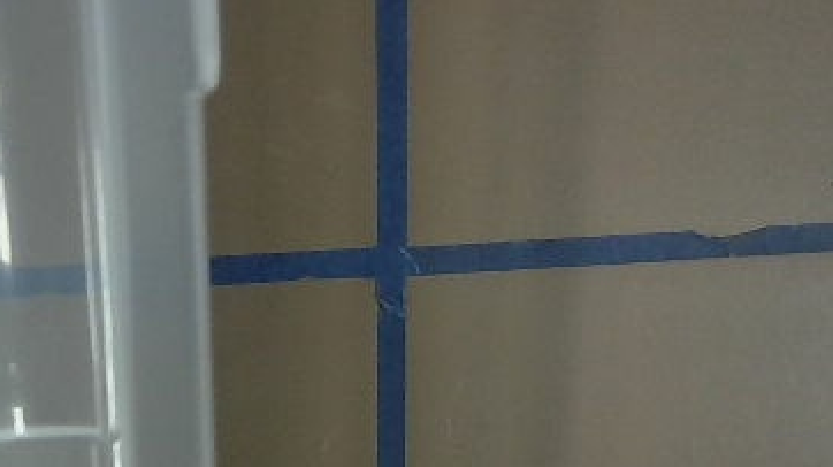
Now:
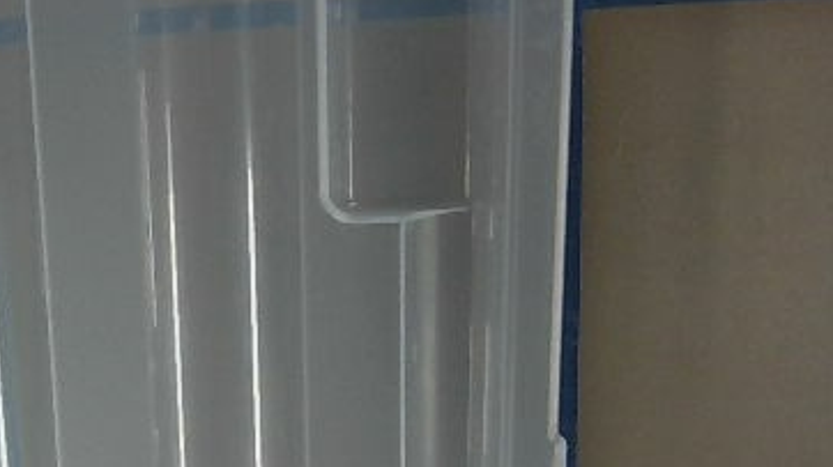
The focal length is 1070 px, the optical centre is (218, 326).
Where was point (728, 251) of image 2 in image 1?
out of view
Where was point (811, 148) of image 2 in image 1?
[672, 426]
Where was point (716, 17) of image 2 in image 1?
[565, 284]
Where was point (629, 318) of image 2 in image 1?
out of view
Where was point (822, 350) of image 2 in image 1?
out of view
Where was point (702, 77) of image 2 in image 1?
[548, 350]
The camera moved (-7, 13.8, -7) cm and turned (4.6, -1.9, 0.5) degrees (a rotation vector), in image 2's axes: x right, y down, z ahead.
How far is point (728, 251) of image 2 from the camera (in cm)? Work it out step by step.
Same point in image 1: out of view, so can't triangulate
Estimated depth: about 44.9 cm
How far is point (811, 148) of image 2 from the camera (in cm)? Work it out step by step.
Same point in image 1: (672, 426)
Lens distortion: small
Without the rotation = (672, 426) rotated by (-4.6, 1.9, -0.5) degrees = (721, 511)
Parallax in y = 511 - 148 = 363 px
Pixels from centre = 511 - 326 = 185 px
Depth = (focal length * move down - pixels from centre * move ahead) / parallax = (1070 * 13.8 - 185 * (-7)) / 363 = (14766 - (-1295)) / 363 = 16061 / 363 = 44.2 cm
